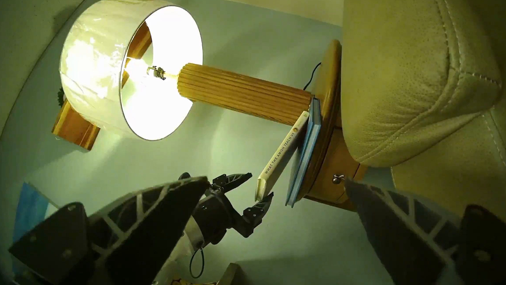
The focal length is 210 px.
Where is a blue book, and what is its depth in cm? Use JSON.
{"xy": [304, 153], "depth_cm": 40.9}
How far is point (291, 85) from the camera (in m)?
1.12
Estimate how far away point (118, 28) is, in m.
0.49
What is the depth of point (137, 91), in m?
1.06
